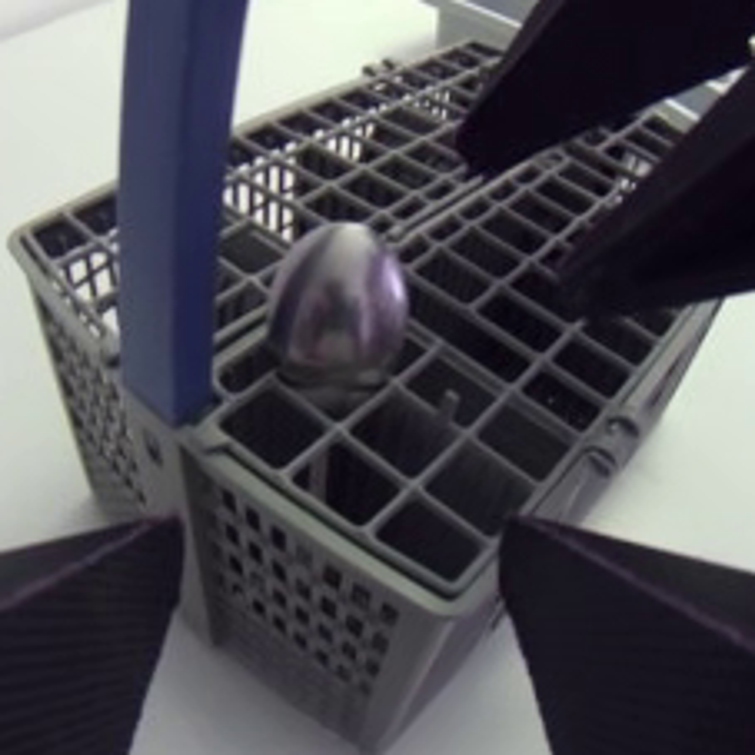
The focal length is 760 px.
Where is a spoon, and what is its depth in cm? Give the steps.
Pixel: (340, 307)
Edge pixels: (335, 224), (335, 390)
Span in pixels = 390 - 224 = 166 px
Physical span: about 3.4 cm
Distance = focal length * physical span / span in pixels = 760 * 3.4 / 166 = 15.6 cm
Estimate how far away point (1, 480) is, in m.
0.268
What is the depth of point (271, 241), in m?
0.192
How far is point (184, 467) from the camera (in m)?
0.151
